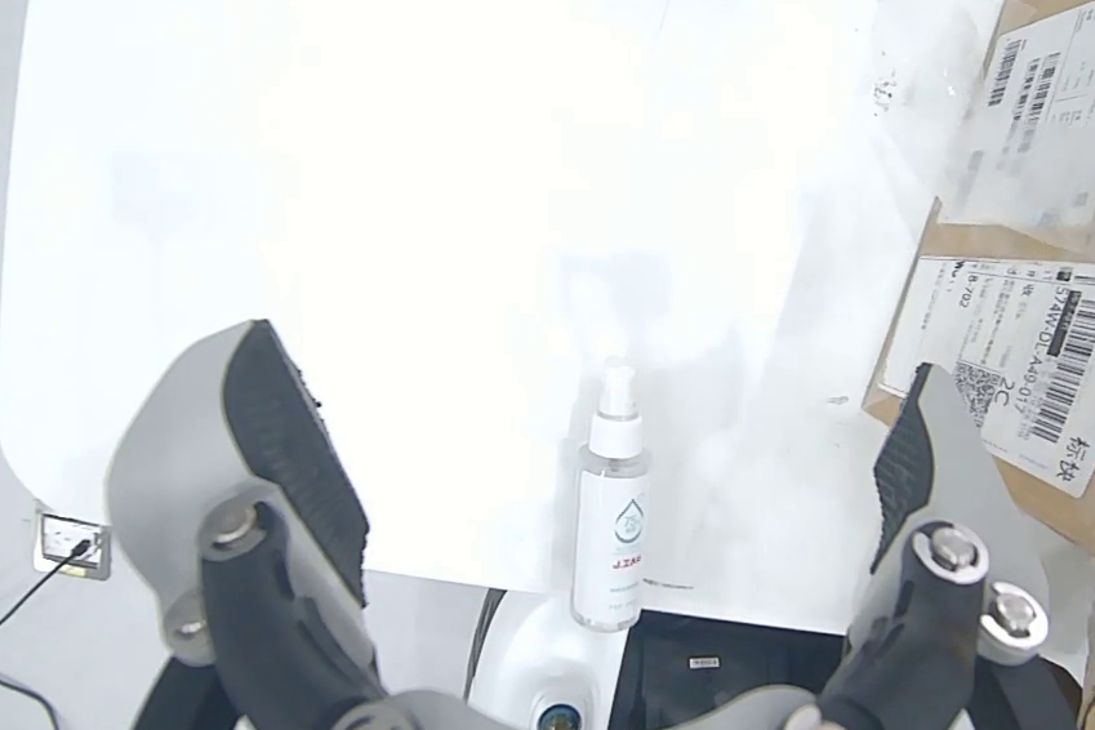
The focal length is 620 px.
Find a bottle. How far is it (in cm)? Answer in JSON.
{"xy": [610, 459], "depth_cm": 30.8}
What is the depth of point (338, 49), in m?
0.280
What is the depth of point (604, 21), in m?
0.292
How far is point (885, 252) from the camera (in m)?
0.335
